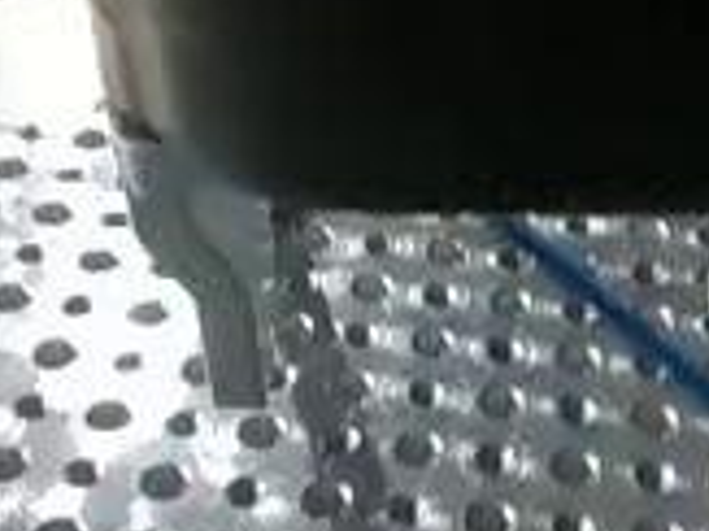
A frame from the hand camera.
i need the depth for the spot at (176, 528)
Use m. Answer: 0.222 metres.
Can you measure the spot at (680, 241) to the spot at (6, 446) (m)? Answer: 0.144 metres.
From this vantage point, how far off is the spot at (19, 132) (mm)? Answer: 311 millimetres.
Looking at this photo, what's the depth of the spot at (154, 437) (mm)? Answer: 238 millimetres.
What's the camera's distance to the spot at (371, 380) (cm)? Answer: 24.9 centimetres.
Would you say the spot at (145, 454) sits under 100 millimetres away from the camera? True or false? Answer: False.
